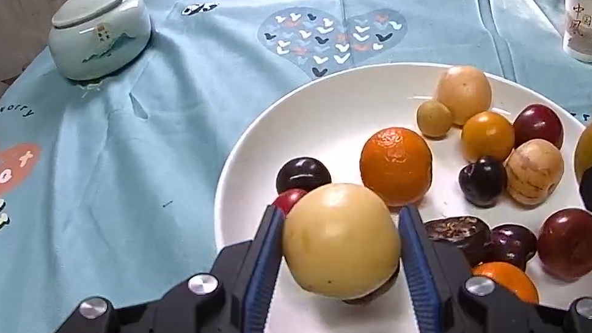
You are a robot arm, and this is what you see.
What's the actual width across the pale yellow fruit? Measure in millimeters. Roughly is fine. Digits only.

35

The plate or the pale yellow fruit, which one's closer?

pale yellow fruit

